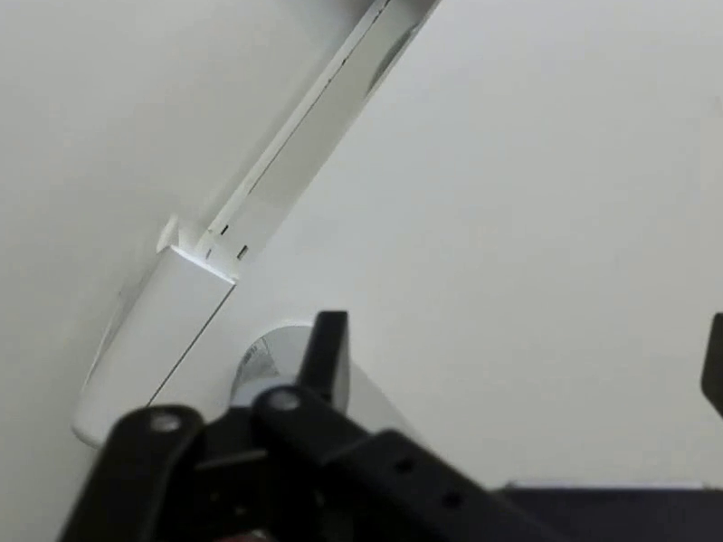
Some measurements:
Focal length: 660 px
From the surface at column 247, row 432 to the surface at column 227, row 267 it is 23.7 centimetres.
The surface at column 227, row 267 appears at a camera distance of 34.5 centimetres.
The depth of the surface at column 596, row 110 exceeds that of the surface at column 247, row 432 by 23.3 centimetres.
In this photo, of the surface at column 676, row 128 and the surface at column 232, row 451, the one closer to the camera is the surface at column 232, row 451.
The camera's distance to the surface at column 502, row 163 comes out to 34.5 centimetres.
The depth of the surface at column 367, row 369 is 34.7 centimetres.
